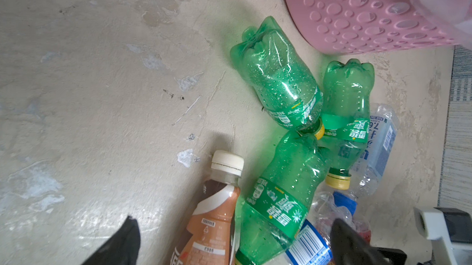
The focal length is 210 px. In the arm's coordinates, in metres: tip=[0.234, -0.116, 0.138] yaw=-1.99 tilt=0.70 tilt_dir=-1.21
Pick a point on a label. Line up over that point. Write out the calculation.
Label: at (272, 202)
Where the gripper would land: (164, 165)
Offset right in the image ~ 0.093 m
Offset up in the image ~ -0.036 m
Image right, in the arm's axes = (cos(yaw), sin(yaw)) = (cos(-1.99), sin(-1.99)) = (-0.407, -0.913)
Image up, in the arm's axes = (-sin(yaw), cos(yaw)) = (0.913, -0.407)
Move = offset right * image right + offset up * image up = 0.093 * (-0.407, -0.913) + (-0.036) * (0.913, -0.407) = (-0.071, -0.070) m
New position = tip + move = (0.234, -0.116) + (-0.071, -0.070) = (0.163, -0.186) m
Distance to move = sqrt((-0.071)**2 + (-0.070)**2) = 0.100 m
Lined up to begin with (within 0.02 m)? 0.100 >= 0.02, so no
